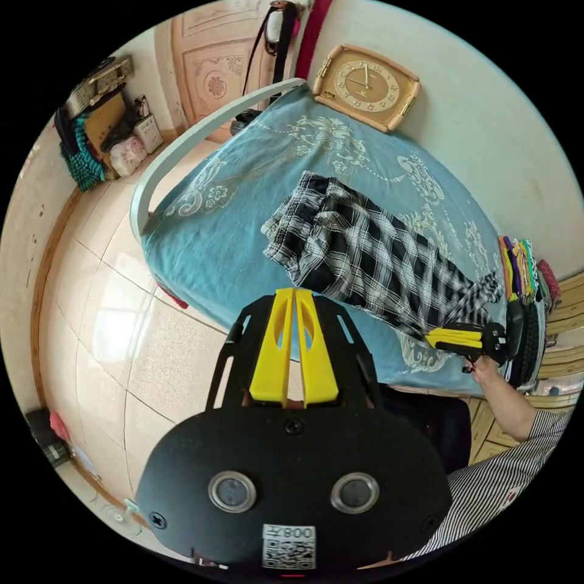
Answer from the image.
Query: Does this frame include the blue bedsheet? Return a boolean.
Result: True
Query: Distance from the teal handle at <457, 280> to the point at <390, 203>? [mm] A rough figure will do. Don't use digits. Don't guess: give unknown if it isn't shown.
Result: unknown
